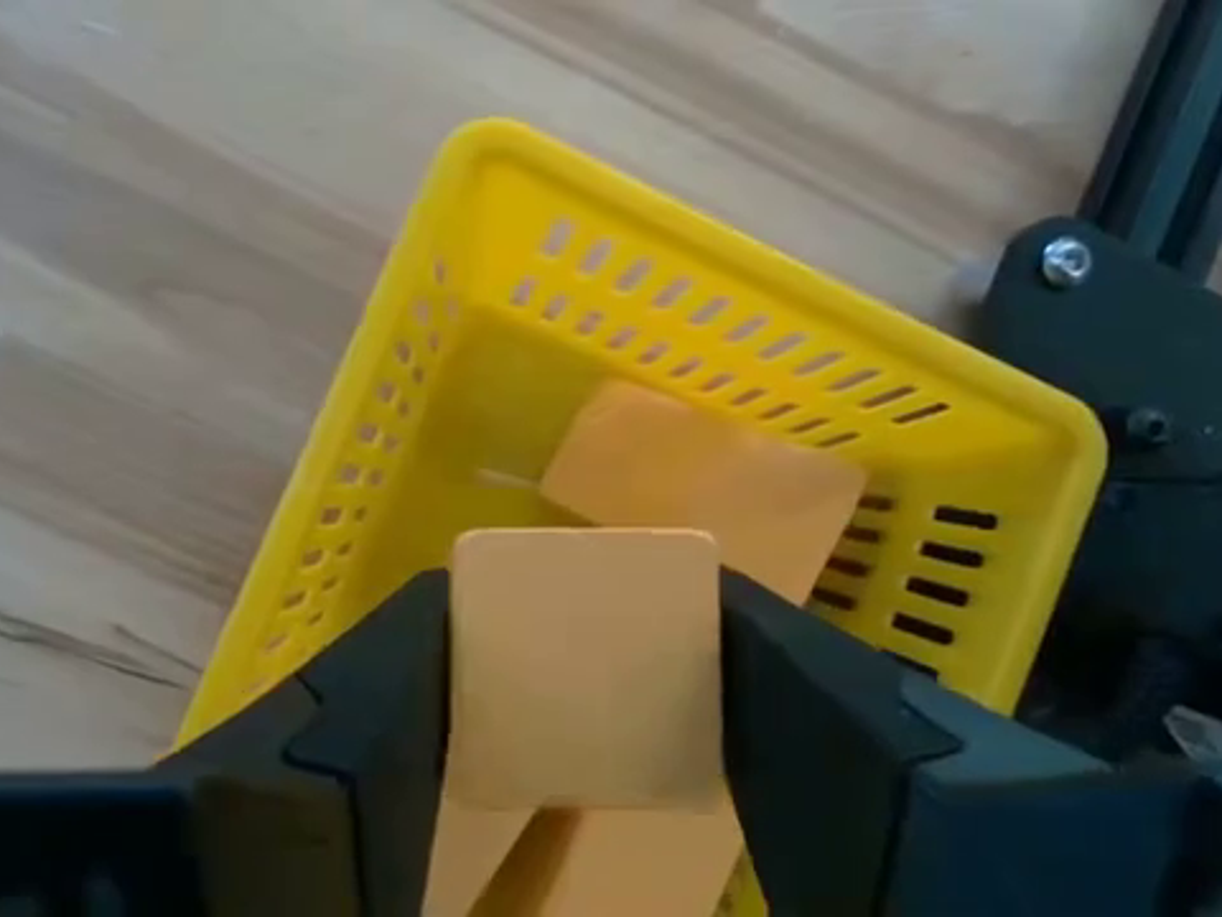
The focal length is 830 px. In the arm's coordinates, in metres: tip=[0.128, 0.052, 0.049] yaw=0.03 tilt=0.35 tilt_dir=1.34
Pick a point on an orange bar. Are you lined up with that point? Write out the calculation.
Orange bar: pixel (584, 668)
Where the gripper would land: (584, 600)
Offset right in the image: about -0.004 m
Offset up in the image: about -0.003 m
Image right, in the arm's axes = (cos(yaw), sin(yaw)) = (cos(0.03), sin(0.03)) = (1.000, 0.030)
Image up, in the arm's axes = (-sin(yaw), cos(yaw)) = (-0.030, 1.000)
Move = offset right * image right + offset up * image up = -0.004 * (1.000, 0.030) + (-0.003) * (-0.030, 1.000) = (-0.004, -0.003) m
Target = tip + move = (0.128, 0.052) + (-0.004, -0.003) = (0.124, 0.049) m
Distance to move = sqrt((-0.004)^2 + (-0.003)^2) = 0.005 m
Lined up (within 0.02 m)? 0.005 < 0.02, so yes
